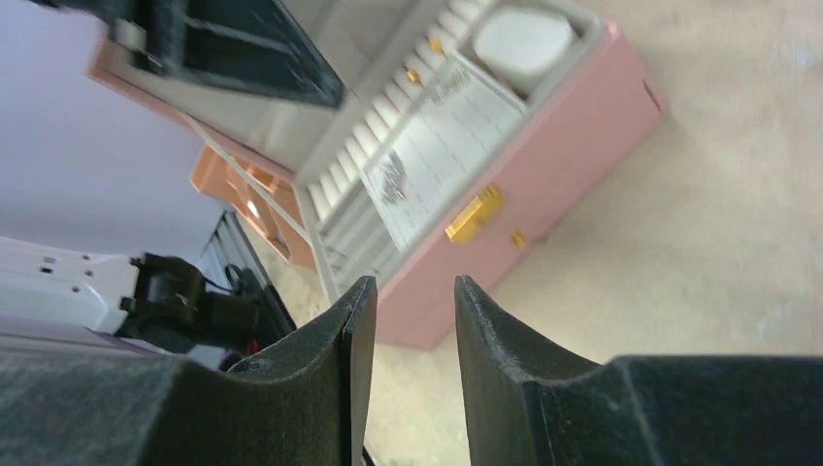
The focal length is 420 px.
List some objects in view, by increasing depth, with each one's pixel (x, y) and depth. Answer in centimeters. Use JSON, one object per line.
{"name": "pink box", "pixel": [610, 101], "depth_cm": 22.1}
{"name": "white round container", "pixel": [520, 46], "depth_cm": 22.6}

